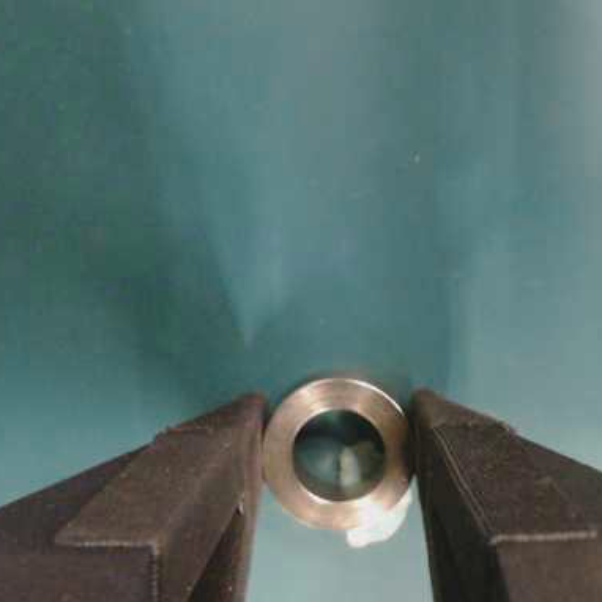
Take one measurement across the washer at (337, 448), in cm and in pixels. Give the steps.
Physical size ≈ 2.5 cm
Edges: (337, 377), (337, 528)
Size in the image = 528 − 377 = 151 px
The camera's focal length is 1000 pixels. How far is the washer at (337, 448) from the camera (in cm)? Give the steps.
Distance from the camera = focal length × physical size ÷ size in the image = 1000 × 2.5 ÷ 151 = 16.6 cm
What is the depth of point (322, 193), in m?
0.149
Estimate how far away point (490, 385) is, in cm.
15.4
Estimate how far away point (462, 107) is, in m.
0.146
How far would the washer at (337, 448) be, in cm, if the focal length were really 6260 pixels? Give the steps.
Distance from the camera = focal length × physical size ÷ size in the image = 6260 × 2.5 ÷ 151 = 103.6 cm
